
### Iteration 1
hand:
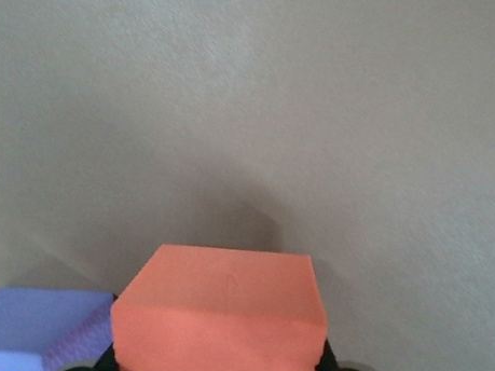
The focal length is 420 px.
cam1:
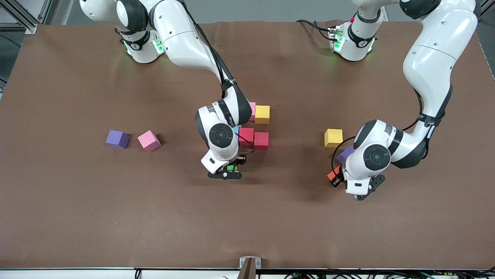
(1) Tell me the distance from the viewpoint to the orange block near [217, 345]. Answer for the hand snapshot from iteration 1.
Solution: 4.6 in

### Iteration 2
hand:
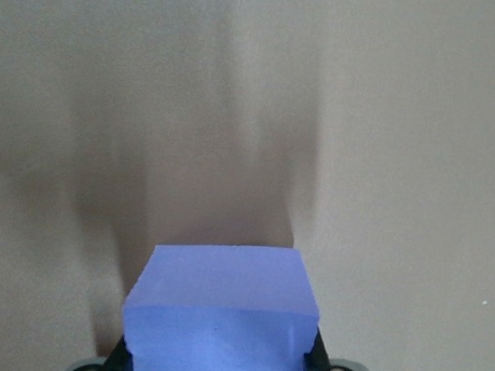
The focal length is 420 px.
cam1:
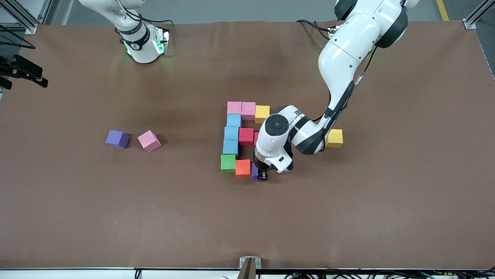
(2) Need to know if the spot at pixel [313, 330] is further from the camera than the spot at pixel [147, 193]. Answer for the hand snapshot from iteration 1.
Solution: No
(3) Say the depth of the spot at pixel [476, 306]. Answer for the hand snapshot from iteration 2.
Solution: 8.2 in
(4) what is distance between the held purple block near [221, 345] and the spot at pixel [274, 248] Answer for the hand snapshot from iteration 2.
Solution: 2.4 in
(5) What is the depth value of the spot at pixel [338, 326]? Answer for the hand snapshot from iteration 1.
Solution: 7.8 in
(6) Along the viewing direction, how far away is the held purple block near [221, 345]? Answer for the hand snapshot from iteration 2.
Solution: 4.9 in
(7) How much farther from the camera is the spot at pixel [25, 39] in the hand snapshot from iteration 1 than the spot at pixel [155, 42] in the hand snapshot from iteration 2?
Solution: 1.5 in
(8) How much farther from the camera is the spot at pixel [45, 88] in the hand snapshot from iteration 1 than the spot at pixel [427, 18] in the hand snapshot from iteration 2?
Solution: 1.1 in
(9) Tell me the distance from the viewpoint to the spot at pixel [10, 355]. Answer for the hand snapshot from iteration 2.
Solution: 7.0 in
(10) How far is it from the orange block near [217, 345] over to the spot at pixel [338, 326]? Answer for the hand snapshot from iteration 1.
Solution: 3.9 in
